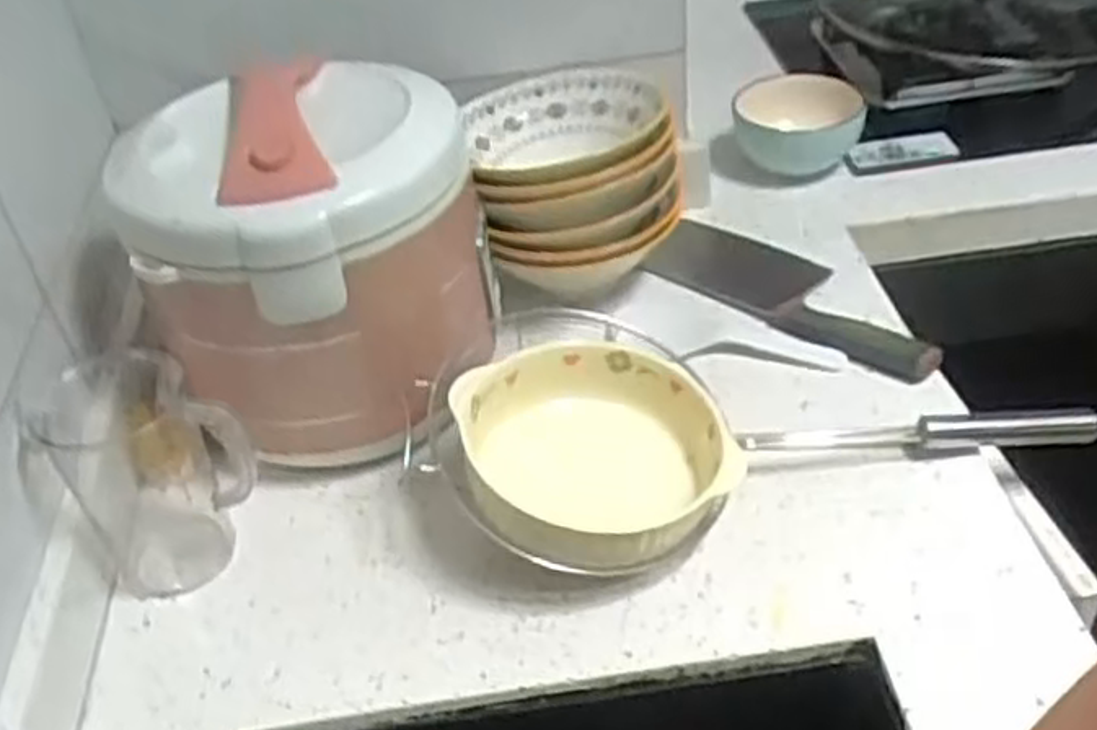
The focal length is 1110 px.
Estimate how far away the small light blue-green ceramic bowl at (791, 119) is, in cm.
102.1
